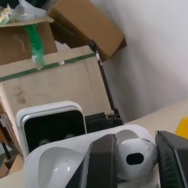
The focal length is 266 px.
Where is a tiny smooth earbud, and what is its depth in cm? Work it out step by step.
Position in the image: (135, 159)
Endpoints: (137, 138), (137, 176)
Size in the image = 176 − 138 = 38 px
Physical size ≈ 1.3 cm
Depth = focal length × physical size / size in the image = 266 × 1.3 / 38 = 9.1 cm
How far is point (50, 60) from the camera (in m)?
1.017
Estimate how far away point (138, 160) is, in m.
0.092
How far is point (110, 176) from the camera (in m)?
0.066
